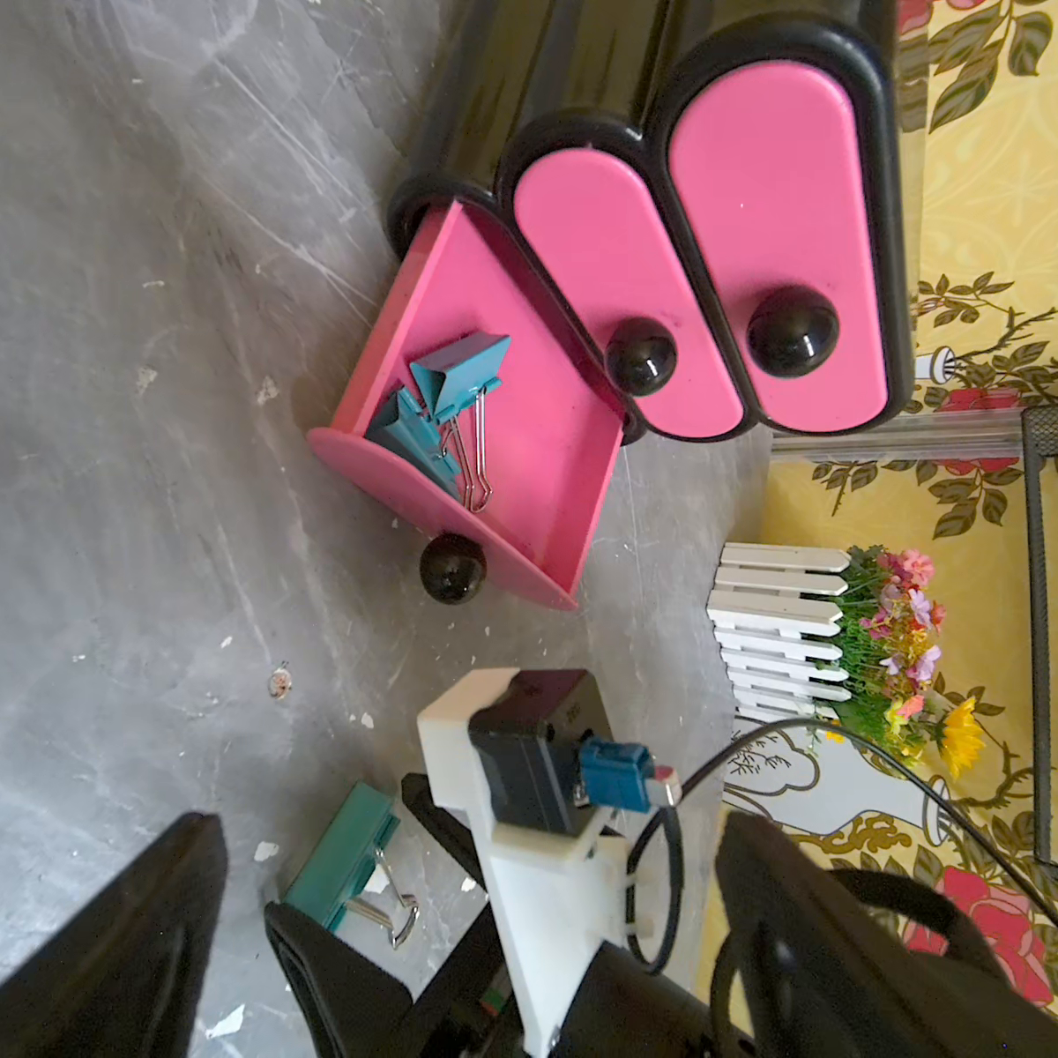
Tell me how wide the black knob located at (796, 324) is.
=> 3.0 cm
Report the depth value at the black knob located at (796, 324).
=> 21.1 cm
